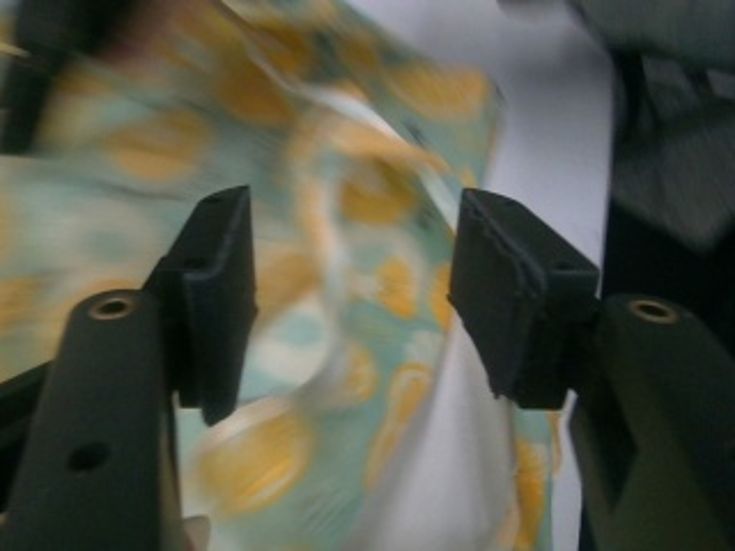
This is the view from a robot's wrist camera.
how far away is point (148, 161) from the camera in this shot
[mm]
The camera is 226 mm from point (148, 161).
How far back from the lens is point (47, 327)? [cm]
Somewhere near 19.5 cm.
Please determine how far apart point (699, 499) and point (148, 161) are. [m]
approx 0.233 m
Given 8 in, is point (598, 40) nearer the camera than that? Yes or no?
no
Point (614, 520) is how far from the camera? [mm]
71 mm or so.
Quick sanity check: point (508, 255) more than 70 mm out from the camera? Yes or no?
yes
